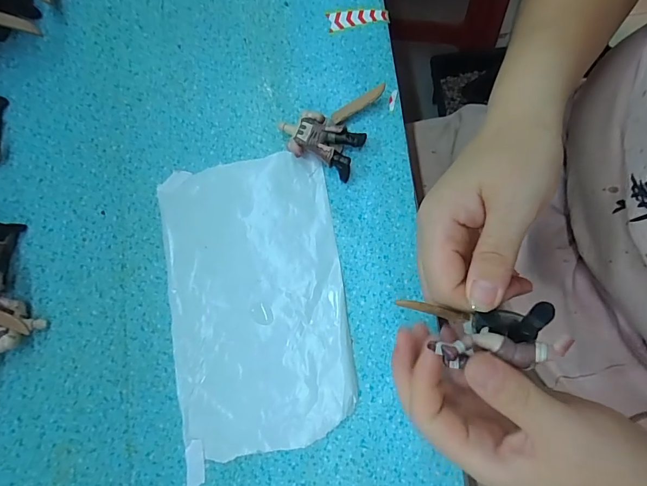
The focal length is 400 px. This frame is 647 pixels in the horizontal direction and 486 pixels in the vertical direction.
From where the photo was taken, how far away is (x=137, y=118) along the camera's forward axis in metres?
0.31

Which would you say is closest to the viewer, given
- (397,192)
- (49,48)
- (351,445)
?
(351,445)

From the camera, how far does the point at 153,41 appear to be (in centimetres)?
31.8

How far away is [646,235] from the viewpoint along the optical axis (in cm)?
22.1

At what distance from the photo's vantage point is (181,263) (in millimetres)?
287

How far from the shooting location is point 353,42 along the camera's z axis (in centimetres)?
30.2

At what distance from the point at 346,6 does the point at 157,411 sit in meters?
0.32

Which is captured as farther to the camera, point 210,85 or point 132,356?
point 210,85

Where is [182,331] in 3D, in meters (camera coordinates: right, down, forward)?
(-0.095, 0.061, 0.281)

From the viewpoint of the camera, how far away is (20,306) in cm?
28.6

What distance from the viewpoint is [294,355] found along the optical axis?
271mm

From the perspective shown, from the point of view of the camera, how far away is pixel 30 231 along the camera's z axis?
0.30 m

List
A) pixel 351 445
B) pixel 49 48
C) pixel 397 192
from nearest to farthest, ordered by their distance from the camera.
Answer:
1. pixel 351 445
2. pixel 397 192
3. pixel 49 48

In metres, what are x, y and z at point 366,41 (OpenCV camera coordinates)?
(0.034, -0.154, 0.303)

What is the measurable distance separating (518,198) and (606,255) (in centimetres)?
14.3

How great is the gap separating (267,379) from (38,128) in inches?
9.88

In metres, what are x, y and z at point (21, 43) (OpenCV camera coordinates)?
(-0.230, -0.153, 0.327)

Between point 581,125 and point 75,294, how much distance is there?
1.279ft

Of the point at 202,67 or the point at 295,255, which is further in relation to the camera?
the point at 202,67

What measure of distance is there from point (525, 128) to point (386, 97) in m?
0.13

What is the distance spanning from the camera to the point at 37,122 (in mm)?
316

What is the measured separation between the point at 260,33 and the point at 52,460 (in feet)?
1.08
